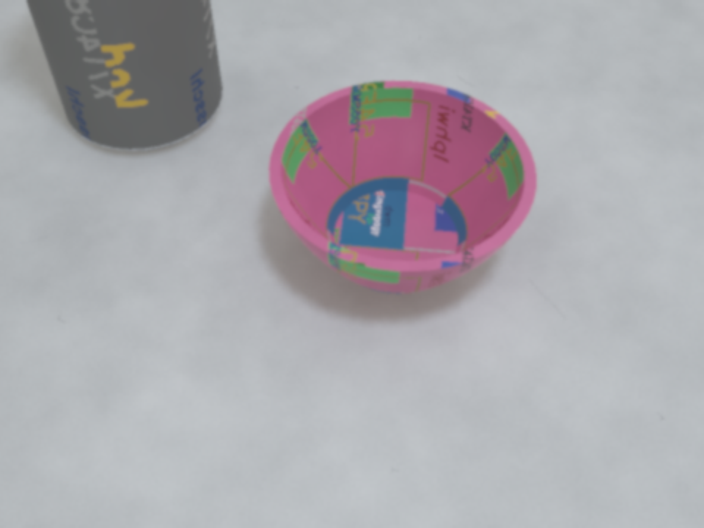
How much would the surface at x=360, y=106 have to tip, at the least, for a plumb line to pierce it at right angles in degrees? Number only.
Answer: 71
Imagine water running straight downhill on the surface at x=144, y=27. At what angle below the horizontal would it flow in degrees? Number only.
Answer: 90
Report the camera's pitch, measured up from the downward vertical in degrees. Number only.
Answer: 38
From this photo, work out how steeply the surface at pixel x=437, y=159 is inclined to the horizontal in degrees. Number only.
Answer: 60
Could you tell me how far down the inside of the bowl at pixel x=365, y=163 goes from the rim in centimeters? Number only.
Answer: 3.5
